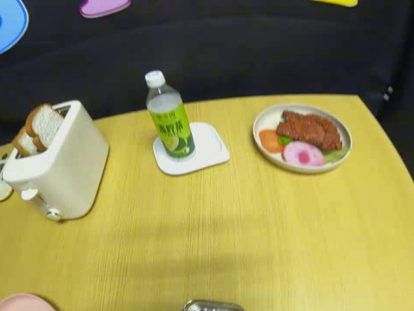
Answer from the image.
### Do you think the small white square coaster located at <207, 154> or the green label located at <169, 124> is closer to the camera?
green label

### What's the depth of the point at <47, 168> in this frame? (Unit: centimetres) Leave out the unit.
41.7

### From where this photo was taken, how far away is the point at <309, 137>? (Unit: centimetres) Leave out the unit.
53.8

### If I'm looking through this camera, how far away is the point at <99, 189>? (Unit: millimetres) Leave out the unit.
574

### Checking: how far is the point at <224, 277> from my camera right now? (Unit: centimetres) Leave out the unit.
38.3

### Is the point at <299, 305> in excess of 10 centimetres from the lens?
yes

